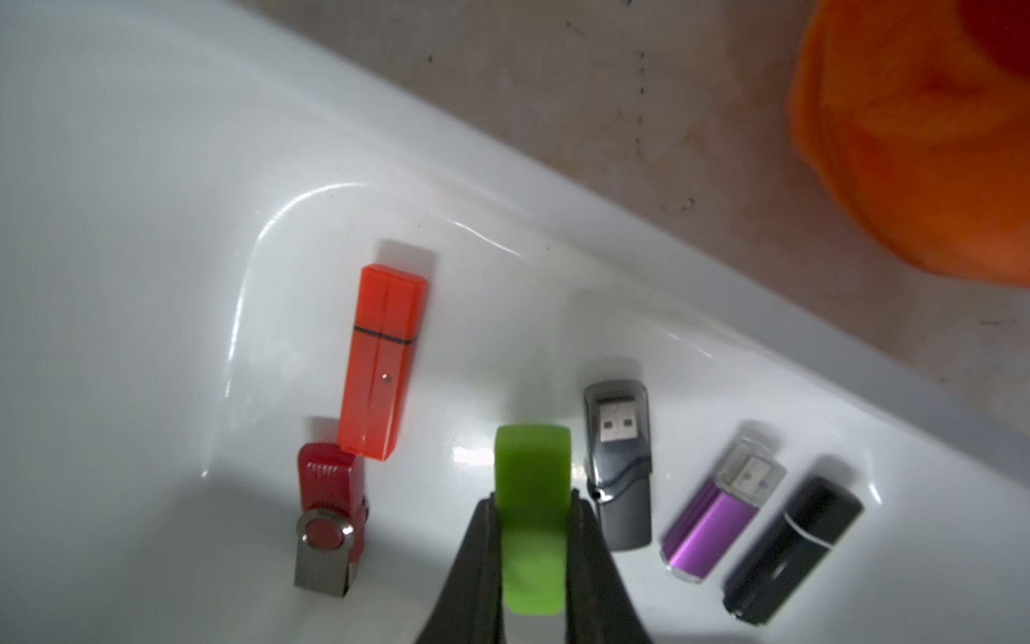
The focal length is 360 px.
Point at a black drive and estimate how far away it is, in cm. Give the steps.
Position in the image: (793, 540)
Edges: (733, 615), (841, 486)
Size in the image = √((841 - 733)² + (615 - 486)²) = 168 px
Physical size ≈ 5.8 cm
Distance = focal length × physical size / size in the image = 360 × 5.8 / 168 = 12.4 cm
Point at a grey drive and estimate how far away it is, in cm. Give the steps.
Position in the image: (619, 469)
Edges: (615, 379), (622, 551)
Size in the image = √((622 - 615)² + (551 - 379)²) = 172 px
Physical size ≈ 5.5 cm
Distance = focal length × physical size / size in the image = 360 × 5.5 / 172 = 11.5 cm
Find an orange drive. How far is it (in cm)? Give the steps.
Position in the image: (381, 361)
Edges: (365, 457), (396, 270)
Size in the image = √((396 - 365)² + (457 - 270)²) = 190 px
Physical size ≈ 5.6 cm
Distance = focal length × physical size / size in the image = 360 × 5.6 / 190 = 10.6 cm
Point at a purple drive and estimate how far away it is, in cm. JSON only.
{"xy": [719, 517], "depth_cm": 12.1}
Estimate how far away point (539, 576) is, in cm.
8.5
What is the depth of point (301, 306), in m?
0.110
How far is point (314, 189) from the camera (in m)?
0.101
